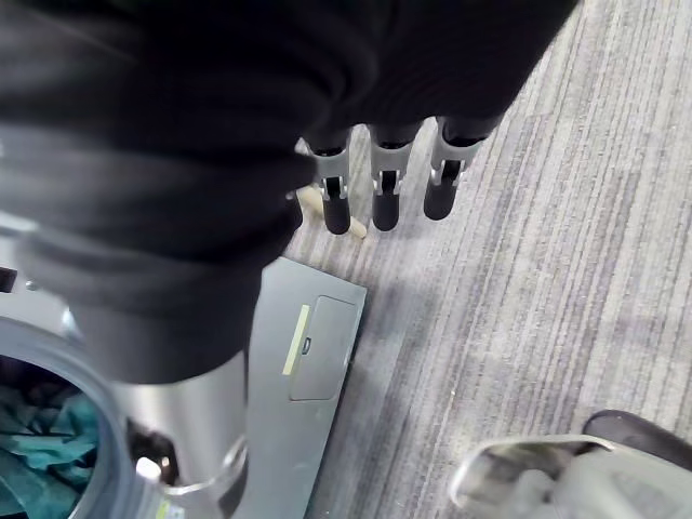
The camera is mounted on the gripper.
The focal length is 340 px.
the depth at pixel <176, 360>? About 63 millimeters.
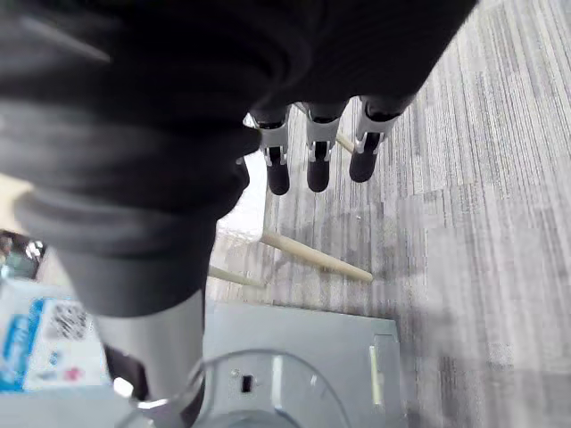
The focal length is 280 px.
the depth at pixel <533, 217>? About 540 millimeters.
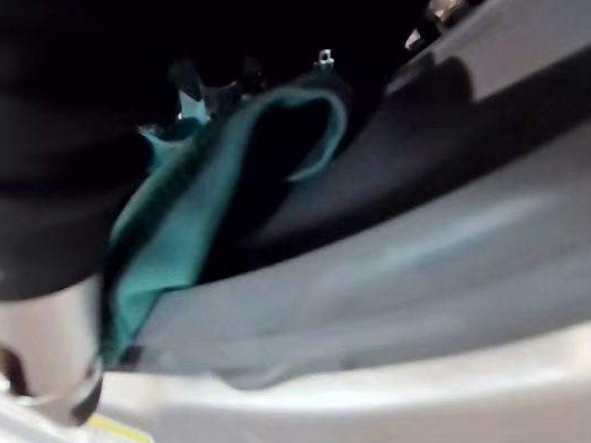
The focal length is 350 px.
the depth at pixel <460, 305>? About 93 millimeters.
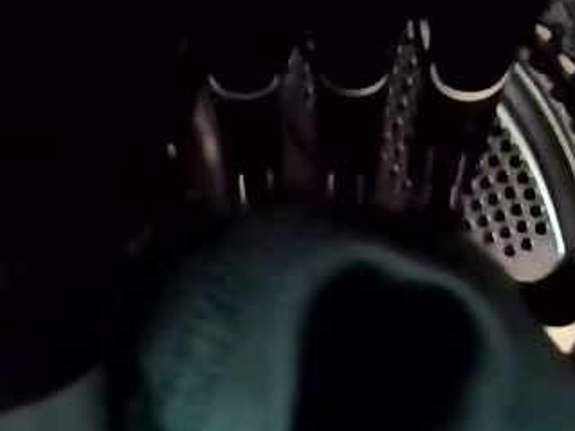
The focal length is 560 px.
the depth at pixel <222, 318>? About 92 millimeters.
